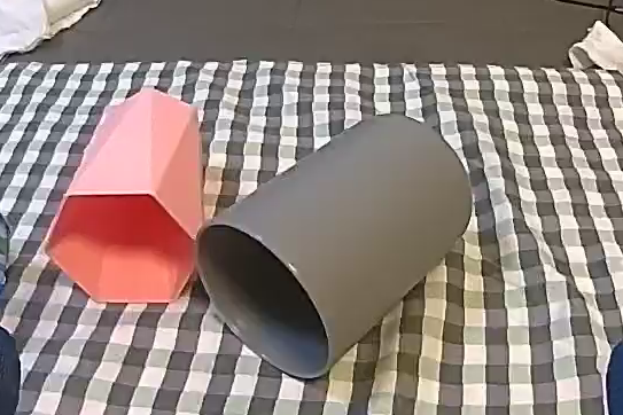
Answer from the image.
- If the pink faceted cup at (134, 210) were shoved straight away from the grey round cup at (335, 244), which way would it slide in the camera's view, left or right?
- Left.
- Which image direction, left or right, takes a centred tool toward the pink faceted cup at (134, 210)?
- Left.
